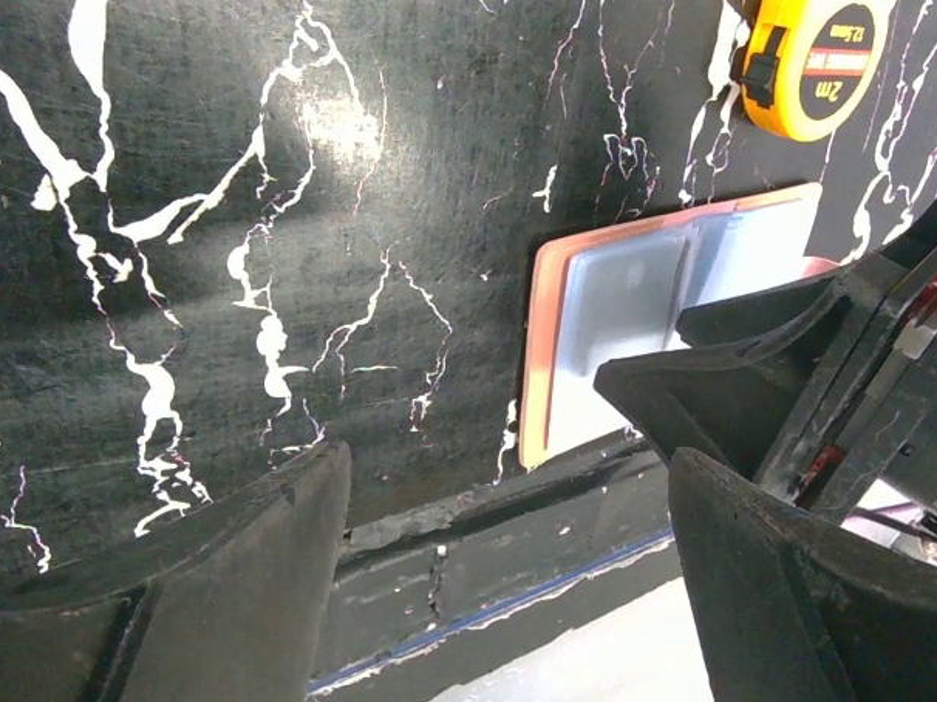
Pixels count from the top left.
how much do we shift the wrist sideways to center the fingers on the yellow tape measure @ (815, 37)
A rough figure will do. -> right by 4 inches
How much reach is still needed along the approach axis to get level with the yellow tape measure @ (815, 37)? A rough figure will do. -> 6 inches
